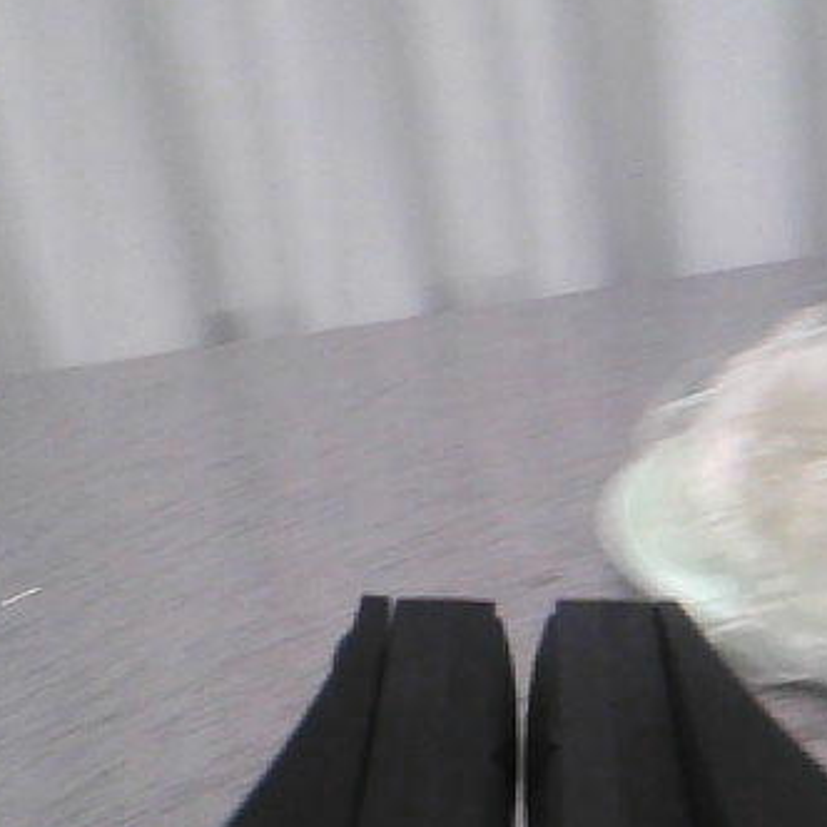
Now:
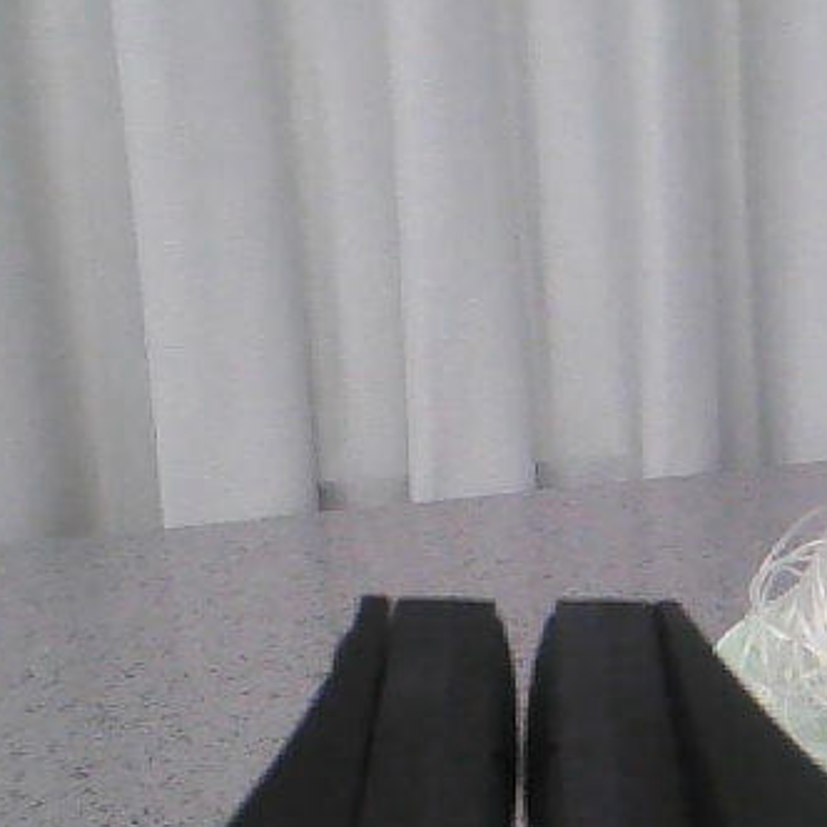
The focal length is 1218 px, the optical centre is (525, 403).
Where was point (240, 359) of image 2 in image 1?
[123, 190]
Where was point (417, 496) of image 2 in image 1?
[314, 324]
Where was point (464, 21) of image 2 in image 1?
out of view
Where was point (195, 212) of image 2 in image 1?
[60, 34]
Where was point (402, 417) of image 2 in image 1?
[296, 243]
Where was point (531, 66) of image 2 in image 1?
out of view
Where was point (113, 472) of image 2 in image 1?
out of view
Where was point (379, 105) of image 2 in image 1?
out of view
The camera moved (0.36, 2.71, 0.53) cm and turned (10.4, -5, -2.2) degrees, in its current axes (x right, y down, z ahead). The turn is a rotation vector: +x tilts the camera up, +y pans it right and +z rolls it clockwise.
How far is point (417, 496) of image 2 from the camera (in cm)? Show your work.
In image 1: (314, 324)
Lens distortion: small
Without the rotation = (314, 324) rotated by (-10.4, 5, 2.2) degrees = (421, 540)
Parallax in y = 540 - 496 = 44 px
Pixels from centre = 540 - 403 = 137 px
Depth = (focal length × move down - pixels from centre × move ahead) / parallax = (1218 × 2.71 - 137 × 0.53) / 44 = (3300.78 - 72.61) / 44 = 3228.17 / 44 = 73.4 cm
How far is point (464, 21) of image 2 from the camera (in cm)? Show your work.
In image 1: out of view, so can't triangulate
Estimated depth ≈ 70.1 cm
